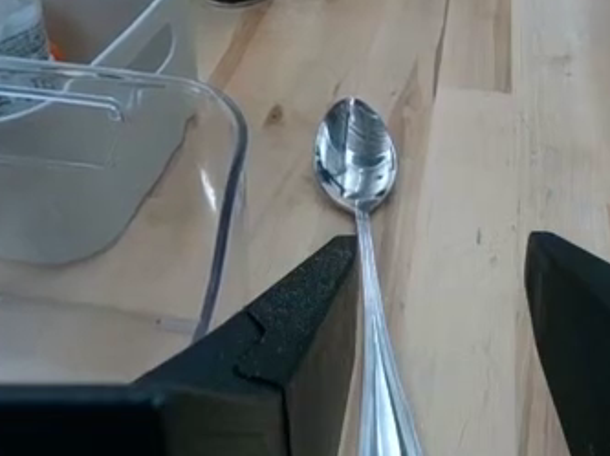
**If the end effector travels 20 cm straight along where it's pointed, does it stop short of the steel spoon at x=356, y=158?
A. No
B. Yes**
A

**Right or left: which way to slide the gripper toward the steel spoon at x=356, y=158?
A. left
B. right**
A

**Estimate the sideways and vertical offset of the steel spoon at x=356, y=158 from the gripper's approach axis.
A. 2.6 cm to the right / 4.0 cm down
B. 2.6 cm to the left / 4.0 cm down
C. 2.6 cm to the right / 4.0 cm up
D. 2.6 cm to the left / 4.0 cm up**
B

